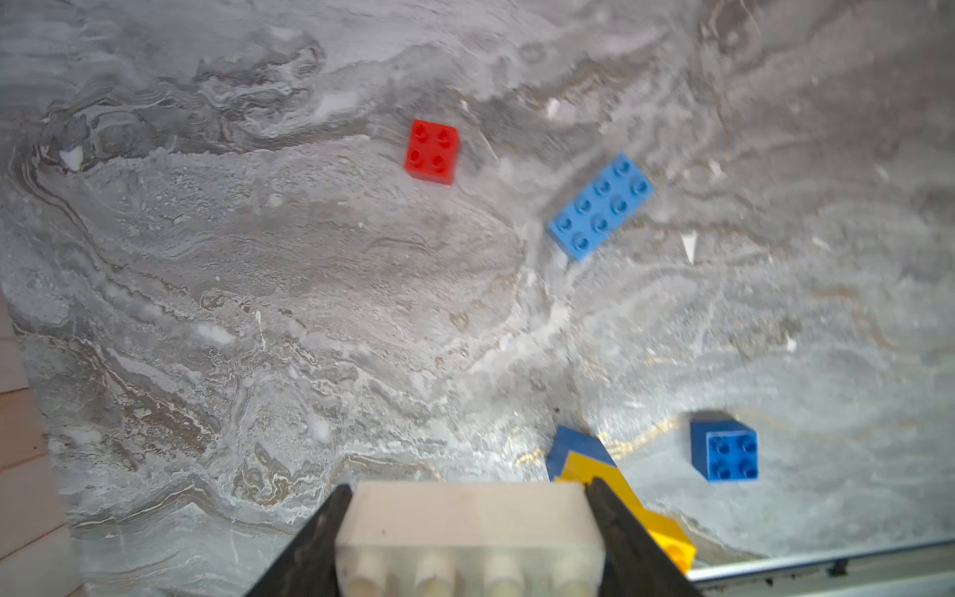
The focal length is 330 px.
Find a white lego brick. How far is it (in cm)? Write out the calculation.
Location: (542, 529)
Edges: (335, 539), (602, 539)
Size in the image = 602 − 335 = 267 px
Physical size ≈ 5.7 cm
Distance from the camera = focal length × physical size / size in the image = 330 × 5.7 / 267 = 7.0 cm
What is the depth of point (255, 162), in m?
0.260
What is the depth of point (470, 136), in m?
0.245
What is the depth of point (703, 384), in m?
0.239
